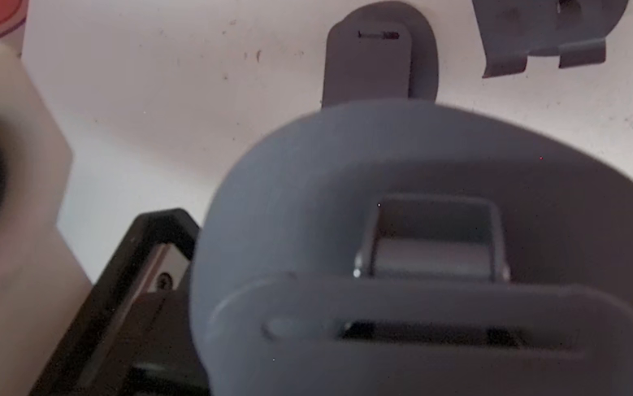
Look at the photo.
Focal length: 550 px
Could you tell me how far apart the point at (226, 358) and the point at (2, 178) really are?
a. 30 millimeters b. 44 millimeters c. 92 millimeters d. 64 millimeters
b

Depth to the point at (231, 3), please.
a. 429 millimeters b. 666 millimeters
a

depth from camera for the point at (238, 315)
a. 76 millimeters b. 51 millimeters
a

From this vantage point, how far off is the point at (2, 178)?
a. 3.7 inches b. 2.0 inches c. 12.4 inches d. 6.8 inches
a

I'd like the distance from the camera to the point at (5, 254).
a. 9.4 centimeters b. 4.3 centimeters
a

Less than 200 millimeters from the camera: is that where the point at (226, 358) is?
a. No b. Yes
b

